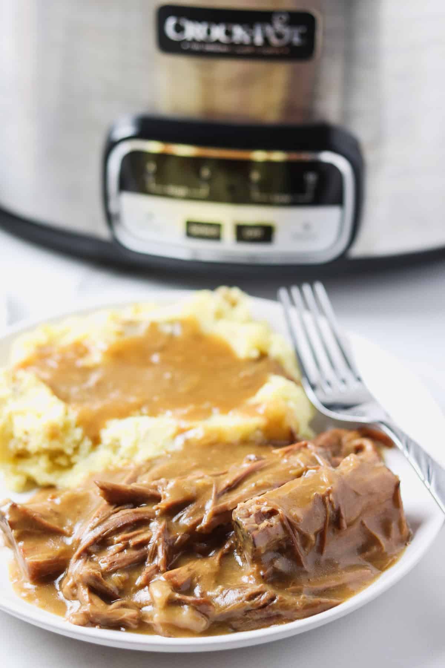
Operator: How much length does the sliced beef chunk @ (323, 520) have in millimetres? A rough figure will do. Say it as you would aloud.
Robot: sixty-five millimetres
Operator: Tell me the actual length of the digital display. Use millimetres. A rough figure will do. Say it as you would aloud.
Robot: one hundred fifteen millimetres
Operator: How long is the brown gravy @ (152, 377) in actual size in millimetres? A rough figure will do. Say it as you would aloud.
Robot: one hundred twenty-two millimetres
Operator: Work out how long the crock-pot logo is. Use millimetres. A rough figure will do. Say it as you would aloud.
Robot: seventy-seven millimetres
